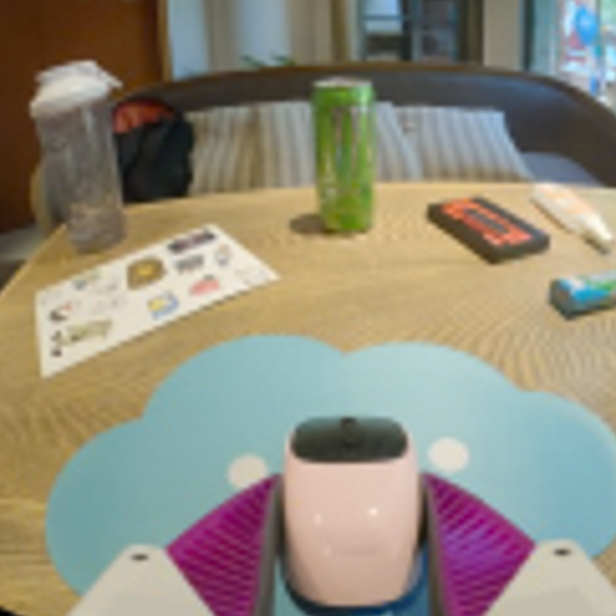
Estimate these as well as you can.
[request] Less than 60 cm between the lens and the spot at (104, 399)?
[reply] yes
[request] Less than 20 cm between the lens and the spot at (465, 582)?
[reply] yes
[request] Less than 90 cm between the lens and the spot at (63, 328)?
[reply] yes
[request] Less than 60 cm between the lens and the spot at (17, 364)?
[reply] yes
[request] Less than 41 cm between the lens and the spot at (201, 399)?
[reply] yes
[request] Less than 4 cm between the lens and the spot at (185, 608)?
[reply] no
